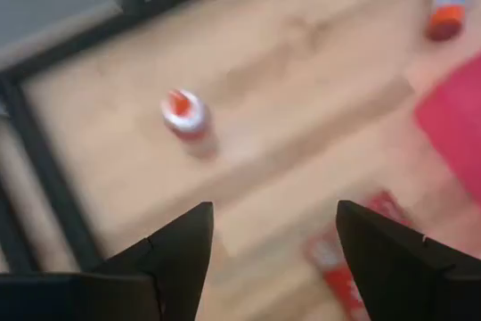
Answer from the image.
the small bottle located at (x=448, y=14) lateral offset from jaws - right: 20.2 cm
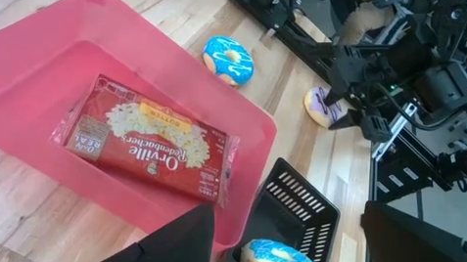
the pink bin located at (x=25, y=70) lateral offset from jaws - left: 24.0 cm
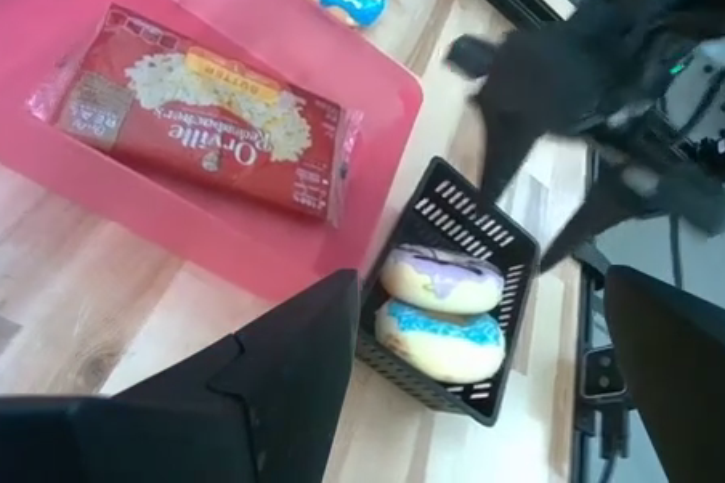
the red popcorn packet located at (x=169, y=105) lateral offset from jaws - left: 17.5 cm
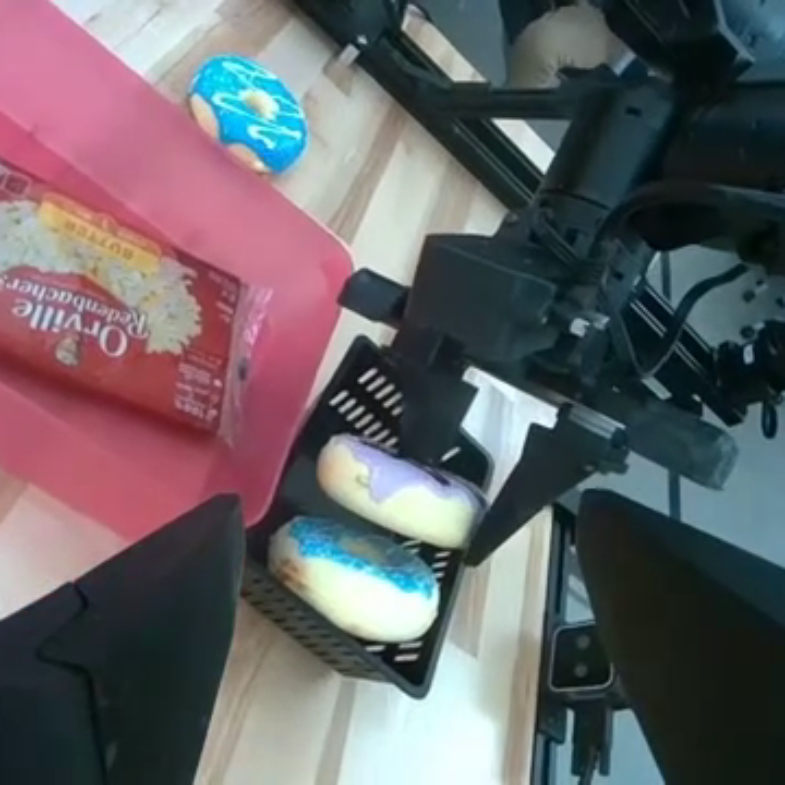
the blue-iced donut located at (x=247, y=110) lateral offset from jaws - left: 8.1 cm
